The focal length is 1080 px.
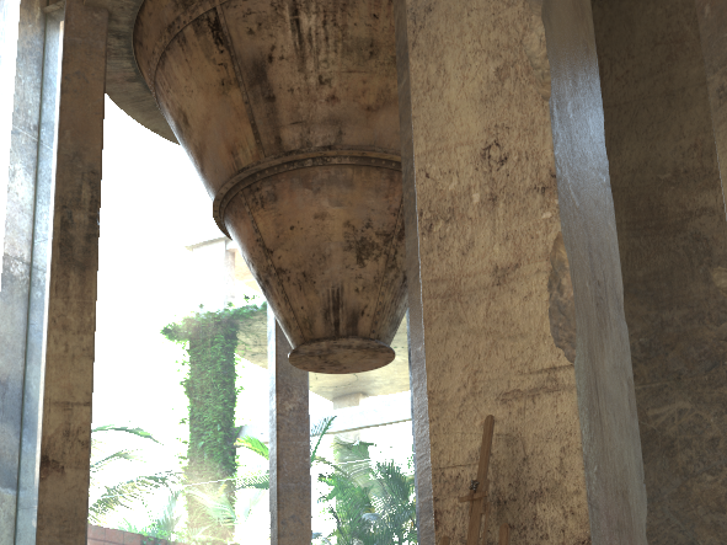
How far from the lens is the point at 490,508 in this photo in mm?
3840

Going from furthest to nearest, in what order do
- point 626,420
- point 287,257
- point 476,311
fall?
point 287,257 → point 626,420 → point 476,311

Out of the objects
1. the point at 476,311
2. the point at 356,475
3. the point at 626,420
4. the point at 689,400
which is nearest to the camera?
the point at 476,311

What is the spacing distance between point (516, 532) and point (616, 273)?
1.70 meters

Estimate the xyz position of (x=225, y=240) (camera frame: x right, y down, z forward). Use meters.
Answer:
(-5.92, -1.35, 46.64)

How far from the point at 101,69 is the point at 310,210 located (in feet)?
6.58

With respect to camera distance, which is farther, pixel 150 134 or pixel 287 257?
pixel 150 134

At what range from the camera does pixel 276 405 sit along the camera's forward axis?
32.7ft

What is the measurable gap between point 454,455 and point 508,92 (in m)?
1.59

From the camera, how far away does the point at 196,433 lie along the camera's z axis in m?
43.9

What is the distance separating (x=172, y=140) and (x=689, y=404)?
18.1 feet

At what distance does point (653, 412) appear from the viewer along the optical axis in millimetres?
7566

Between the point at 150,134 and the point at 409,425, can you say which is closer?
the point at 409,425

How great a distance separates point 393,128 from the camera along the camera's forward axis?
26.1 feet

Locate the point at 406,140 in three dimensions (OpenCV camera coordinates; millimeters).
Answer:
(266, -811, 6861)

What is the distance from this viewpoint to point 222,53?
318 inches

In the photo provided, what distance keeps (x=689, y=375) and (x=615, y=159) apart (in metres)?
1.80

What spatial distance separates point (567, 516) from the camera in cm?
403

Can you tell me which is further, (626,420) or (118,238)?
(118,238)

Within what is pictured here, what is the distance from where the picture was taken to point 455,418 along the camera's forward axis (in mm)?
4370

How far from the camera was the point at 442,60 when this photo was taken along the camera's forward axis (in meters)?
5.00

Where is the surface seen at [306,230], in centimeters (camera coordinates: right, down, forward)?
(-41, -30, 795)

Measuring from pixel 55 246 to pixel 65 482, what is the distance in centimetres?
172
